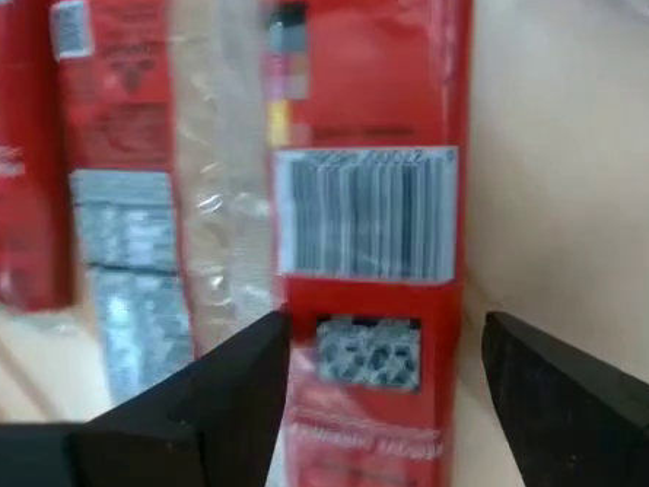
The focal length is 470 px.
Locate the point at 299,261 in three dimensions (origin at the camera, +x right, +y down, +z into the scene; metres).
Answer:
(-0.005, 0.004, 0.104)

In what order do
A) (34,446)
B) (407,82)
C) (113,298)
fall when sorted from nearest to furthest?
1. (34,446)
2. (407,82)
3. (113,298)

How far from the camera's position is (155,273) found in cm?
12.8

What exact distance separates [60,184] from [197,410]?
0.10 meters

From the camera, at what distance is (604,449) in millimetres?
63

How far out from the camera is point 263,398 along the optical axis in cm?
8.2

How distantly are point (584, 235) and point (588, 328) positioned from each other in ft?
0.07

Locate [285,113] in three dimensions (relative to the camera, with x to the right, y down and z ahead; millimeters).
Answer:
(-8, -27, 100)

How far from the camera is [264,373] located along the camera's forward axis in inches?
3.21

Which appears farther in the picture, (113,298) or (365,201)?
(113,298)

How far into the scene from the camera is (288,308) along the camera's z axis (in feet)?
0.35

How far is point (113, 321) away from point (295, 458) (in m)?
0.07

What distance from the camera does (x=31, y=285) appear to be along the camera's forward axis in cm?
14.2

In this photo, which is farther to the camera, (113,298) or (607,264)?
(113,298)

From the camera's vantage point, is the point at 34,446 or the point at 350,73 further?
the point at 350,73

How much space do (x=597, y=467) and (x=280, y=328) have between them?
58mm

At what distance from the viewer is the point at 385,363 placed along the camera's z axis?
0.10m

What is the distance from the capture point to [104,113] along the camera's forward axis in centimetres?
12.0

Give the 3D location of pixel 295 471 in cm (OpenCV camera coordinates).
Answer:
(-0.7, 5.6, 11.6)

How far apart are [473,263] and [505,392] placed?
29mm

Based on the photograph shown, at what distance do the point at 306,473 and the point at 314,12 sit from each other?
10.4 centimetres

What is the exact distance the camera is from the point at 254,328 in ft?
0.30

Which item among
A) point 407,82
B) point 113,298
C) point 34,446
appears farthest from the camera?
point 113,298
